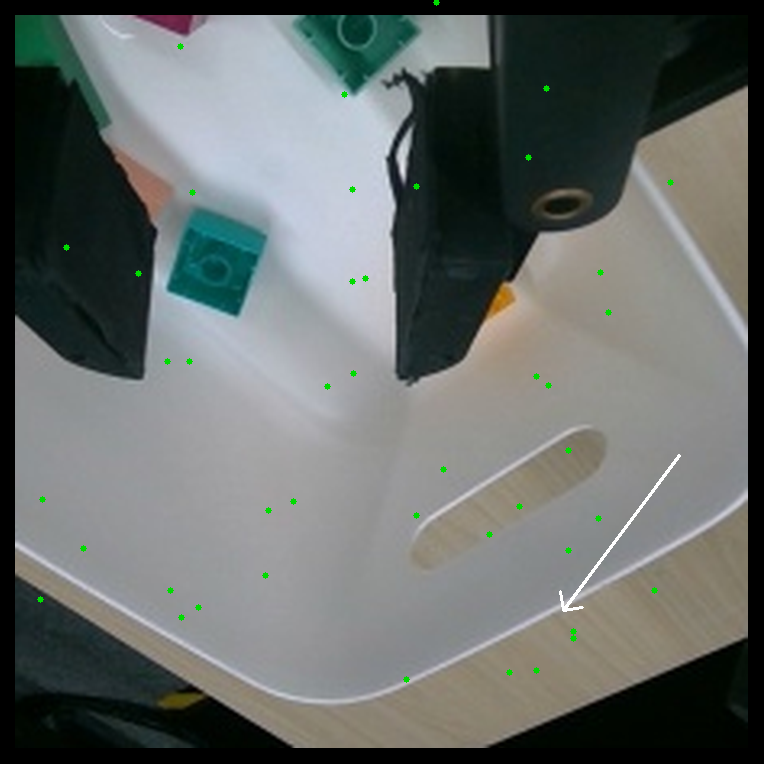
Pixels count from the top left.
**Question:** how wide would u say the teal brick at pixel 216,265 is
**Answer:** 3.2 centimeters

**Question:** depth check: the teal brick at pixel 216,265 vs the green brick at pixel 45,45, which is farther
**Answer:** The teal brick

